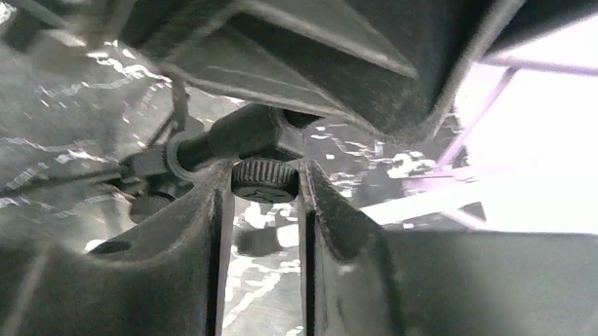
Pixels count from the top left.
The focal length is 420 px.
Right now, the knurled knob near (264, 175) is 2 cm from the gripper tips.
